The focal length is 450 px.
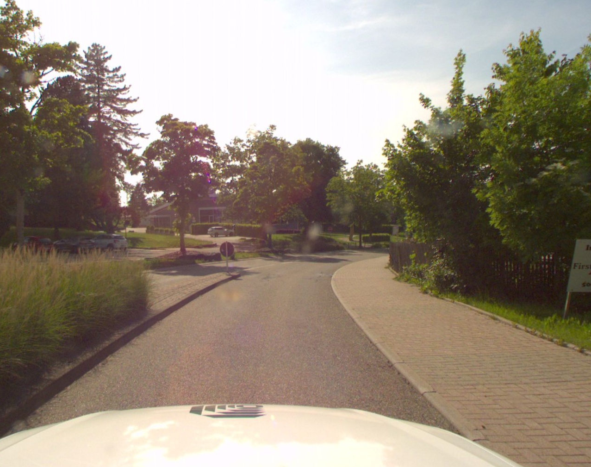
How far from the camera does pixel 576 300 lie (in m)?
9.27

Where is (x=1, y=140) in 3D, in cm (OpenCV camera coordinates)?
(-968, -303, 1337)

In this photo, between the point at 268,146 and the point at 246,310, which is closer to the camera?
the point at 246,310

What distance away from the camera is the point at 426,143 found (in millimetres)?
11067

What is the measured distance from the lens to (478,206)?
10590 millimetres

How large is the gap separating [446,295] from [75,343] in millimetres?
7953

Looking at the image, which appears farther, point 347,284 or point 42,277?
point 347,284

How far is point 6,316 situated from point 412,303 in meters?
8.22

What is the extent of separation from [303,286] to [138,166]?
1792cm

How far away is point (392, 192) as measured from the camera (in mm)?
14088

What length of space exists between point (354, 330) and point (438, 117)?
223 inches

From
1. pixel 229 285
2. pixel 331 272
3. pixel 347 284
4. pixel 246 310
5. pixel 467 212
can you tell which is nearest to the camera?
pixel 246 310

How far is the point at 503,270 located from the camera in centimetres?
1173

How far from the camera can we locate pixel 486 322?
770 cm

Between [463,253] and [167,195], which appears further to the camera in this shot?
[167,195]

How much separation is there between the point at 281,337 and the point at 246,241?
179ft

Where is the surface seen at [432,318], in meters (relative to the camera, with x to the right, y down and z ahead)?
(2.28, 1.46, 8.30)

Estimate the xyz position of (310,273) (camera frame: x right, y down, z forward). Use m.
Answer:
(0.51, 1.75, 20.07)

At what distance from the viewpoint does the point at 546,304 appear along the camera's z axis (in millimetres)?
9721

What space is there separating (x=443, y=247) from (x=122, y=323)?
844 centimetres

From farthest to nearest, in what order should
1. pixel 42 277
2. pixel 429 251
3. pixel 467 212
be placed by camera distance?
pixel 429 251 → pixel 467 212 → pixel 42 277

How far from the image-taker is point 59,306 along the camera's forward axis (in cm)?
479

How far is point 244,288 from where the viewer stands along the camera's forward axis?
13473mm
